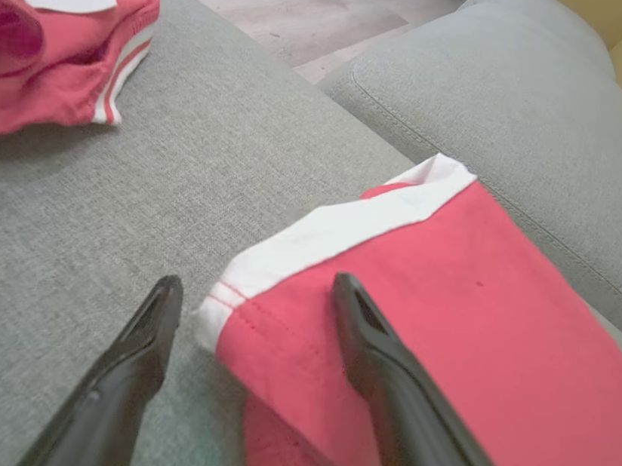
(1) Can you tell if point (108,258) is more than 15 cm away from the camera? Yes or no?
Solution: no
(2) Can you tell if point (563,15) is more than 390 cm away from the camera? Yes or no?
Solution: no
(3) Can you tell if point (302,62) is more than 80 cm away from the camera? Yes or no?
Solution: yes
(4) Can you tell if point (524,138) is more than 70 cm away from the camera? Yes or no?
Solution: no
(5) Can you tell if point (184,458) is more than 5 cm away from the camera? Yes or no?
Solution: yes
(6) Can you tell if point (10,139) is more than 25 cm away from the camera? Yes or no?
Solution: no
